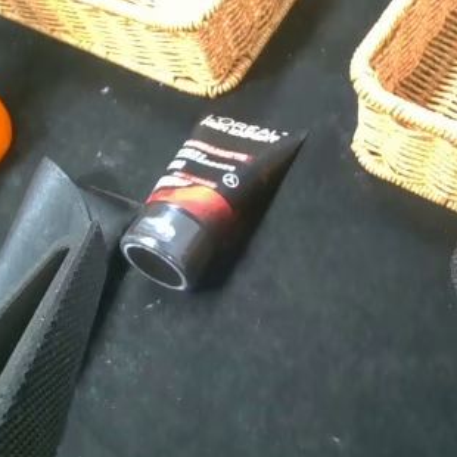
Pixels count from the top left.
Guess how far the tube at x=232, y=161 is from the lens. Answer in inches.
11.3 in.
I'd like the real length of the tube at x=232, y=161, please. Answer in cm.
12.3 cm.
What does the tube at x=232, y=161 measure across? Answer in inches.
2.1 in.
